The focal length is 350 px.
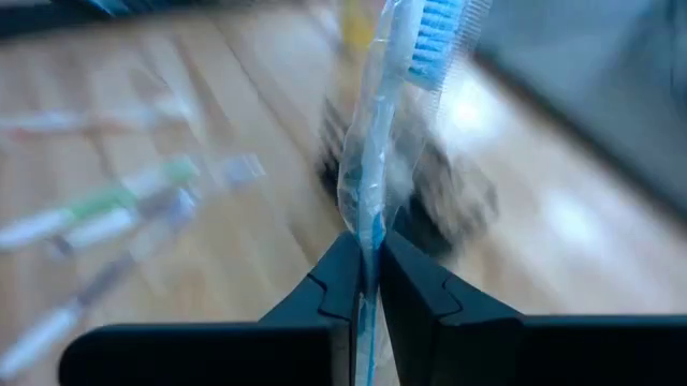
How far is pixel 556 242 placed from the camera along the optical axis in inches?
14.79

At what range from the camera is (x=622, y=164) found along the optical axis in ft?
1.460

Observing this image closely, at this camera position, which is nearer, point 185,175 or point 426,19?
point 426,19

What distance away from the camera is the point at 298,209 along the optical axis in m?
0.361

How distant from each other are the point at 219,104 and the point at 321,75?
0.149m

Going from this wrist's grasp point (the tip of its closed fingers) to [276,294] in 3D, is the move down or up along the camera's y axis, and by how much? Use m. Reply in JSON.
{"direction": "down", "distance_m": 0.073}

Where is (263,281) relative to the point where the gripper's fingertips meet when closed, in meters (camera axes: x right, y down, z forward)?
(-0.080, 0.063, 0.202)

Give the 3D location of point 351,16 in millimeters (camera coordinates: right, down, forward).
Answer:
(15, -246, 492)

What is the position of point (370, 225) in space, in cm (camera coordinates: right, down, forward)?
(0.8, 1.0, 9.7)

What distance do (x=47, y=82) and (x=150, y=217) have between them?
254 mm

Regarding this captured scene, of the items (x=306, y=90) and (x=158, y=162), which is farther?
(x=306, y=90)

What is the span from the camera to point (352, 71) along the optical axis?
510 millimetres

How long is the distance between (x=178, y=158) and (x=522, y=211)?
387 mm

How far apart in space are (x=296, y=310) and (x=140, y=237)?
1.034 feet

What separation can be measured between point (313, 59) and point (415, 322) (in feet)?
1.642

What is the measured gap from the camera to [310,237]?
0.344 metres

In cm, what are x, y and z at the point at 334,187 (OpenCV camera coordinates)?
(-0.7, -0.4, 37.8)

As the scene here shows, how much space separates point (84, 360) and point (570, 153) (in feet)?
1.789

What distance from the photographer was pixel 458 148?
443 millimetres

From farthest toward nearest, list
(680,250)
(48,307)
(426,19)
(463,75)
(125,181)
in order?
(463,75), (680,250), (125,181), (48,307), (426,19)

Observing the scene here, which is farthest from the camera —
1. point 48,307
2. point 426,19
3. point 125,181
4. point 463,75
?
point 463,75

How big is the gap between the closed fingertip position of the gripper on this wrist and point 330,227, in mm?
245

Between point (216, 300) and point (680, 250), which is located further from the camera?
point (680, 250)

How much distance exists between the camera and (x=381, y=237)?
3.85 inches

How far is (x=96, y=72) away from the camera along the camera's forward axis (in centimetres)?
44.3

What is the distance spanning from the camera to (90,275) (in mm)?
295

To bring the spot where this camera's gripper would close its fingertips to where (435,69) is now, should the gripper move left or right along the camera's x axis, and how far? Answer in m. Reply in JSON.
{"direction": "right", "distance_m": 0.019}
